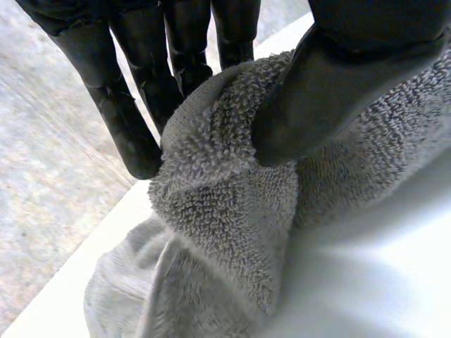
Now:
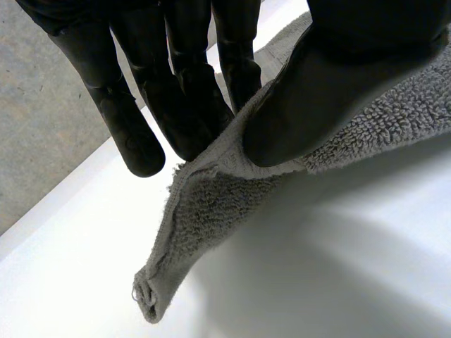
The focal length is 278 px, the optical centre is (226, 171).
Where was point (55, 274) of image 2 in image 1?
out of view
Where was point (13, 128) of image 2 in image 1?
out of view
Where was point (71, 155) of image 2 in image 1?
[15, 300]
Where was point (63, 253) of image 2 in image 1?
out of view
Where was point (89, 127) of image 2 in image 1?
[36, 264]
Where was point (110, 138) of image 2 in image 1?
[59, 271]
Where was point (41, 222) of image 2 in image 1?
out of view
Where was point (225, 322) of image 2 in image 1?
out of view
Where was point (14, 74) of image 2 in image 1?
out of view
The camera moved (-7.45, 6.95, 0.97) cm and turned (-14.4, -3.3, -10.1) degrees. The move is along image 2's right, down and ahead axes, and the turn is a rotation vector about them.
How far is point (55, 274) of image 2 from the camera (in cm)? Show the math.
In image 1: out of view, so can't triangulate
Depth by eye ≈ 30.3 cm
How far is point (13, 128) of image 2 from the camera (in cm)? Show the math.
In image 1: out of view, so can't triangulate
Depth by eye ≈ 51.6 cm
